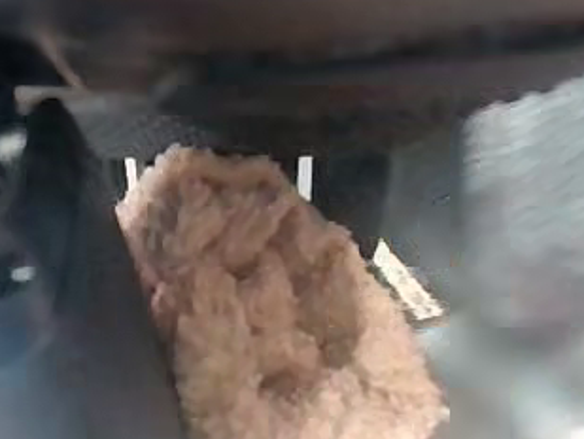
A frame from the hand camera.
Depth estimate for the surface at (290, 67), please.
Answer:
I'd estimate 61mm.
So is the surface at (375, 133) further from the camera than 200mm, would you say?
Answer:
no
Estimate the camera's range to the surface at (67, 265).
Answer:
The camera is 59mm from the surface at (67, 265).
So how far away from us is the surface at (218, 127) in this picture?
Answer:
The surface at (218, 127) sits about 72mm away.
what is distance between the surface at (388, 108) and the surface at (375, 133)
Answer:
Looks like 7mm.
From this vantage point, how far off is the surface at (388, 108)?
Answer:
I'd say 69mm.
